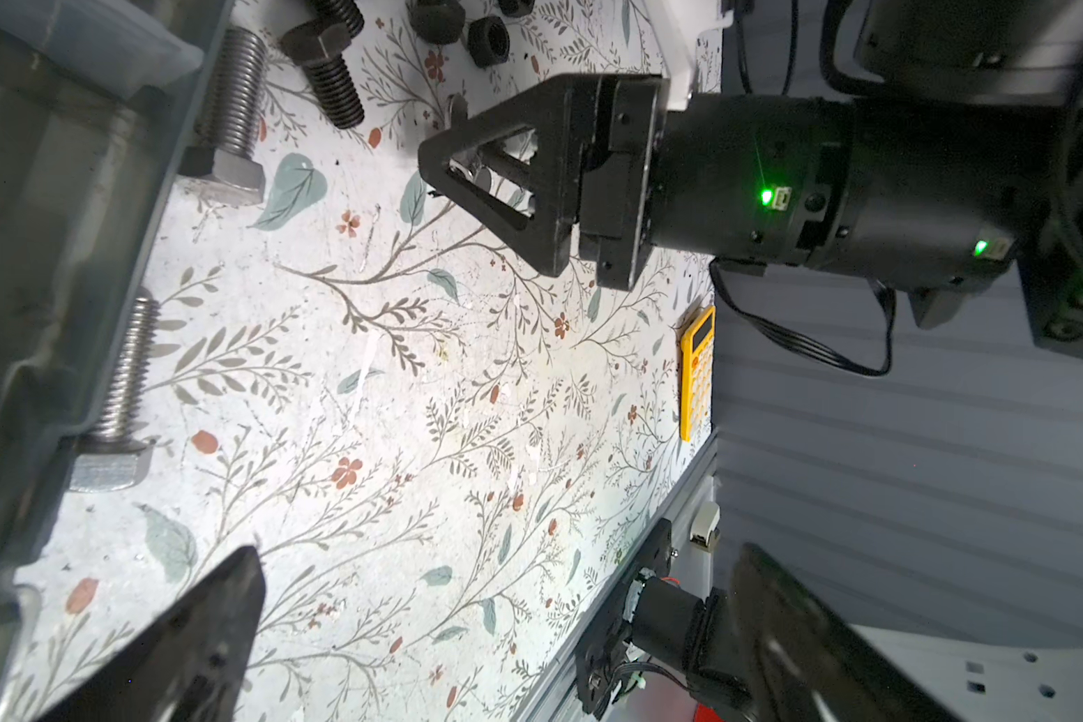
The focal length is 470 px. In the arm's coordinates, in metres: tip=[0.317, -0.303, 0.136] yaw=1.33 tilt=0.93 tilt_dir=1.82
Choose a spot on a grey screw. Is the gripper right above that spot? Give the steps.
Grey screw: pixel (111, 464)
Spot straight below the gripper: (235, 436)
Error right in the picture ≈ -0.040 m
Error up in the picture ≈ 0.010 m, after correcting for the viewing angle (in raw pixels, the point is below the landing spot)
Picture right, in the arm's axes = (cos(yaw), sin(yaw)) = (cos(1.33), sin(1.33)) = (0.238, 0.971)
Picture up, in the arm's axes = (-sin(yaw), cos(yaw)) = (-0.971, 0.238)
Move = error right × picture right + error up × picture up = -0.040 × (0.238, 0.971) + 0.010 × (-0.971, 0.238) = (-0.019, -0.036) m
New position = tip + move = (0.317, -0.303) + (-0.019, -0.036) = (0.298, -0.339) m
Length of the move = √((-0.019)² + (-0.036)²) = 0.041 m
Lined up (within 0.02 m)? 0.041 ≥ 0.02, so no
